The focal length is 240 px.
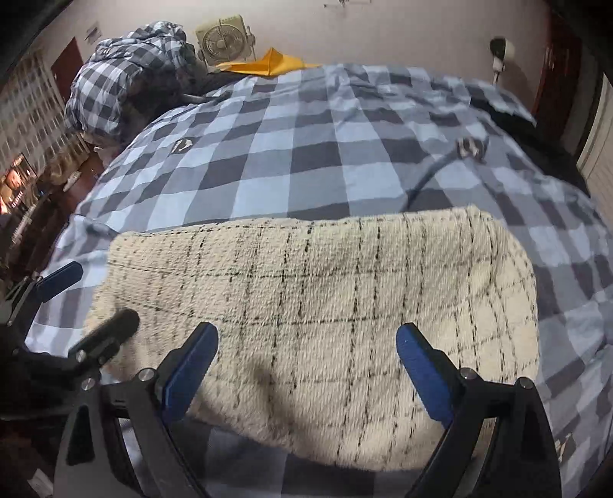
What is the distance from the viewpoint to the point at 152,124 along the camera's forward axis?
0.50 m

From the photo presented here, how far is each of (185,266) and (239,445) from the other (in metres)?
0.14

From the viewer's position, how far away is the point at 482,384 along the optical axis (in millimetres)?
57

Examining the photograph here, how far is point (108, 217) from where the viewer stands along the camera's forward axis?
0.26m

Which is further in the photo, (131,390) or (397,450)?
(397,450)

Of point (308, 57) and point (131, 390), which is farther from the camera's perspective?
point (308, 57)

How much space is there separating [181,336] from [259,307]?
62 mm

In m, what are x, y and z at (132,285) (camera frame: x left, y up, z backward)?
(0.140, -0.020, -0.151)

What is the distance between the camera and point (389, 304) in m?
0.14

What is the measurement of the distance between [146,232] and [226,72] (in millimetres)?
768

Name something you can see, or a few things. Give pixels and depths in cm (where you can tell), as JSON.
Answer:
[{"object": "small box fan", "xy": [220, 40]}, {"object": "yellow cloth", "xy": [268, 63], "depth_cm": 57.2}, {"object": "checked bed cover", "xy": [307, 134]}]

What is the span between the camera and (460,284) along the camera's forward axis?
5.46 inches

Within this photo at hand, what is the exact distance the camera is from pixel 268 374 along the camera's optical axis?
0.13 metres

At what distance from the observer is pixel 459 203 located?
21.0cm

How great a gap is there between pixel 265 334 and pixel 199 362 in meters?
0.06

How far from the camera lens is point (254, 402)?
0.414 ft

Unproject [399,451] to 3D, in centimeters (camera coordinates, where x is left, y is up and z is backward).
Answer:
(-5.6, -11.6, -10.0)

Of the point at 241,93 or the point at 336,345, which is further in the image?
the point at 241,93
